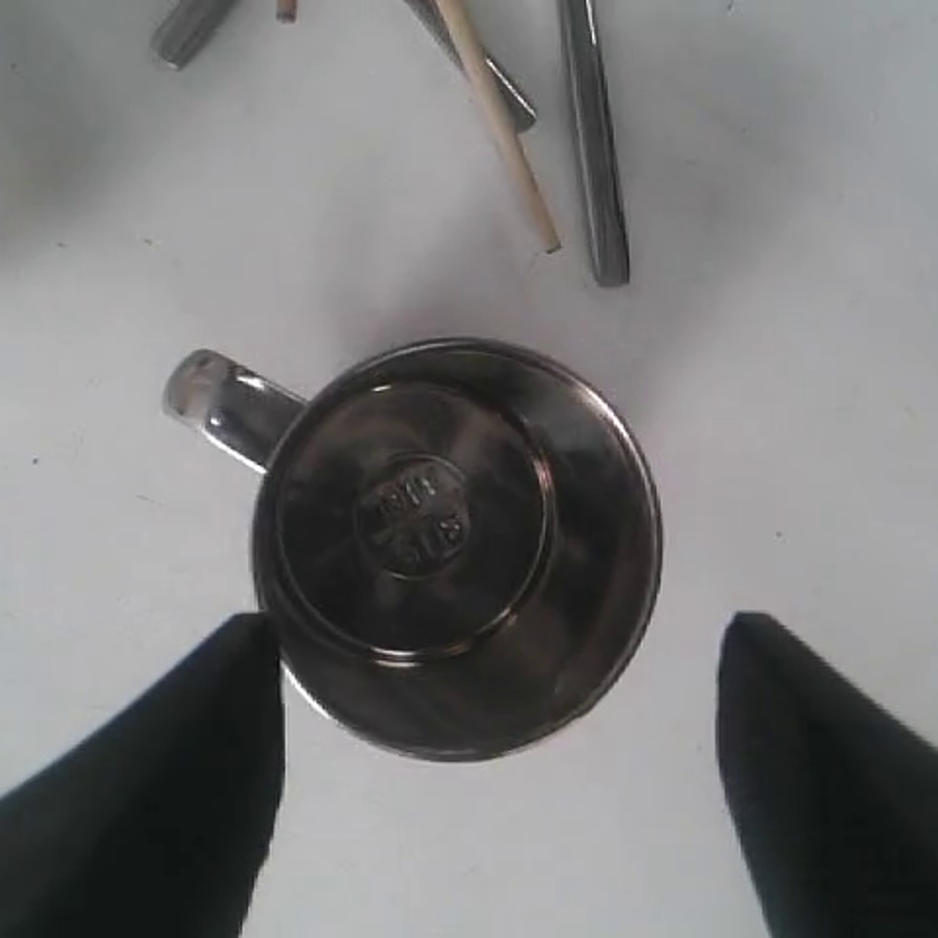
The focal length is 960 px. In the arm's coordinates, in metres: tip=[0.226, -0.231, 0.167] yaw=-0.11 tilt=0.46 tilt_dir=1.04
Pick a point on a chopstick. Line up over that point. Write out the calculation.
Chopstick: at (520, 174)
Spot straight below the gripper: (391, 576)
Offset right in the picture ≈ 0.036 m
Offset up in the picture ≈ 0.112 m
Picture right, in the arm's axes = (cos(yaw), sin(yaw)) = (cos(-0.11), sin(-0.11)) = (0.994, -0.110)
Picture up, in the arm's axes = (-sin(yaw), cos(yaw)) = (0.110, 0.994)
Move = offset right · picture right + offset up · picture up = 0.036 · (0.994, -0.110) + 0.112 · (0.110, 0.994) = (0.048, 0.107) m
Goal = tip + move = (0.226, -0.231) + (0.048, 0.107) = (0.274, -0.124) m
Length of the move = √(0.048² + 0.107²) = 0.117 m
Lined up to begin with (within 0.02 m)? 0.117 ≥ 0.02, so no
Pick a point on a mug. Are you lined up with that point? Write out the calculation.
Mug: at (460, 516)
Spot straight below the gripper: (391, 576)
Offset right in the picture ≈ 0.018 m
Offset up in the picture ≈ 0.015 m
Picture right, in the arm's axes = (cos(yaw), sin(yaw)) = (cos(-0.11), sin(-0.11)) = (0.994, -0.110)
Picture up, in the arm's axes = (-sin(yaw), cos(yaw)) = (0.110, 0.994)
Move = offset right · picture right + offset up · picture up = 0.018 · (0.994, -0.110) + 0.015 · (0.110, 0.994) = (0.020, 0.013) m
Goal = tip + move = (0.226, -0.231) + (0.020, 0.013) = (0.246, -0.218) m
Length of the move = √(0.020² + 0.013²) = 0.024 m
Lined up (within 0.02 m)? 0.024 ≥ 0.02, so no
